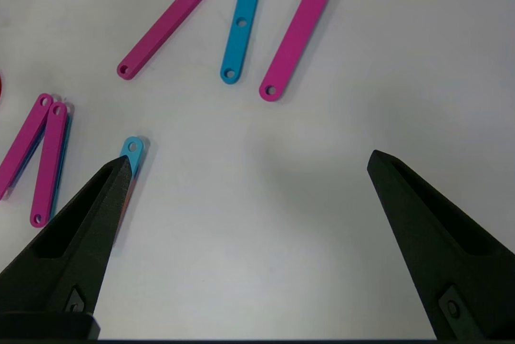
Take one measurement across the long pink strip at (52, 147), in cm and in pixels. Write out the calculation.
Actual size ~ 12.9 cm
Edges: (38, 227), (60, 102)
Size in the image = sqrt((60 - 38)**2 + (227 - 102)**2) = 127 px
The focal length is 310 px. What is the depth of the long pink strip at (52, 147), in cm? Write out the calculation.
Depth = focal length * actual size / size in the image = 310 * 12.9 / 127 = 31.5 cm
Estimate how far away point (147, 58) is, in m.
0.31
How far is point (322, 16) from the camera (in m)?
0.28
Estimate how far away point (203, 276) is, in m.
0.28
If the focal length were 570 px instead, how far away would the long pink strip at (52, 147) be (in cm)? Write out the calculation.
Depth = focal length * actual size / size in the image = 570 * 12.9 / 127 = 57.9 cm
